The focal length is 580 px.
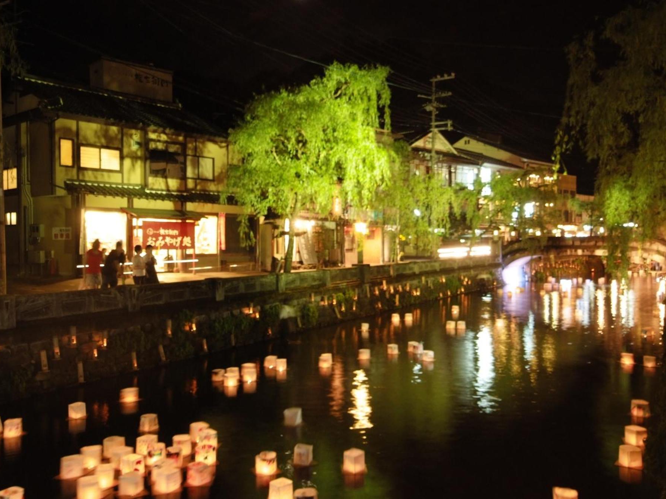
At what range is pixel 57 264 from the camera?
72.7 feet

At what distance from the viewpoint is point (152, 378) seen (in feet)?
46.8

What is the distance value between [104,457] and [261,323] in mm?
10283

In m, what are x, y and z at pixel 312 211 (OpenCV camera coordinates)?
(-1.04, -1.88, 28.88)

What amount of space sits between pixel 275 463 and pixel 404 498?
2012 mm

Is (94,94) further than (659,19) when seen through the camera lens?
Yes

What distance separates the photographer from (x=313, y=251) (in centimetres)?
3161

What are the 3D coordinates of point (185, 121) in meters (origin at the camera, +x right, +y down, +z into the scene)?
(-6.75, -5.86, 26.44)

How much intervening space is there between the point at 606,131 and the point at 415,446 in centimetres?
707

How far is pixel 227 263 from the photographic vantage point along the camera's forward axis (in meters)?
27.6

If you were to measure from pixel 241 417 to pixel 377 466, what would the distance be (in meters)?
3.51

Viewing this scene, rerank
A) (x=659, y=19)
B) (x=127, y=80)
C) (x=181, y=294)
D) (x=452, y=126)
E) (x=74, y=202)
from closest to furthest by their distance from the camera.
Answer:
(x=659, y=19), (x=181, y=294), (x=74, y=202), (x=127, y=80), (x=452, y=126)

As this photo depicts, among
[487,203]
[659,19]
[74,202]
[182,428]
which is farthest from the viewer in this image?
[487,203]

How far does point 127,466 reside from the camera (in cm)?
840

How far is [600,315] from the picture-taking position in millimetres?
27479

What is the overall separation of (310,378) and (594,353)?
9630mm

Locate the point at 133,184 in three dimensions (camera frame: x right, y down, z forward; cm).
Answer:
(-829, -270, 2394)

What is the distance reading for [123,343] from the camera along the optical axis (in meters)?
14.3

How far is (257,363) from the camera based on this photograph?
16135 millimetres

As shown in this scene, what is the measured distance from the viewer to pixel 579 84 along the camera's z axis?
449 inches

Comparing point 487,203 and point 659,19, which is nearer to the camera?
point 659,19

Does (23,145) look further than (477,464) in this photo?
Yes

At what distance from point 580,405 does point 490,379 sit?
2584 mm
